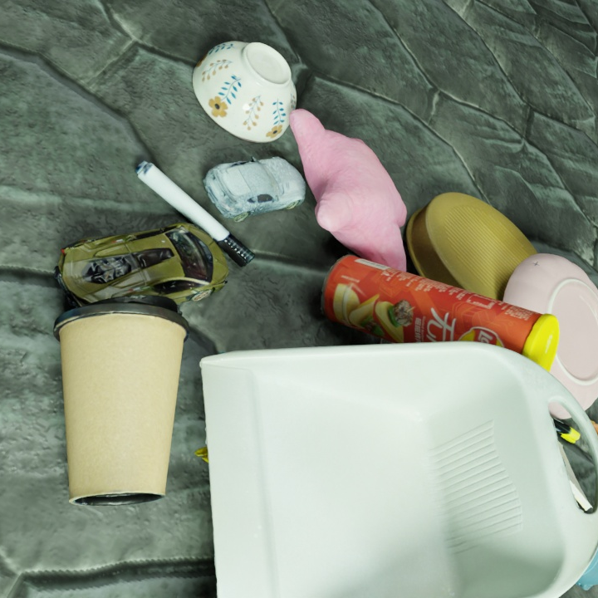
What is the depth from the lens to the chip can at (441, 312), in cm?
69.8
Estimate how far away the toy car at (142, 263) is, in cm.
62.6
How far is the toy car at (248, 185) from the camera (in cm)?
75.5
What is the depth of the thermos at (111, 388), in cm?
53.5
